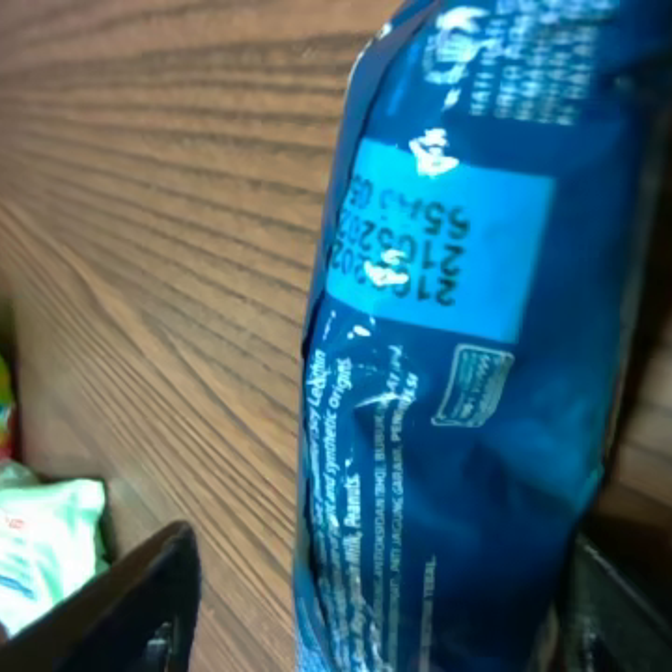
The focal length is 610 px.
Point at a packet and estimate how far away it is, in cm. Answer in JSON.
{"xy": [475, 307], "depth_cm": 6.7}
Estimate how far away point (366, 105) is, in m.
0.070
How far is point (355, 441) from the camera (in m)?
0.074
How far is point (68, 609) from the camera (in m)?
0.066
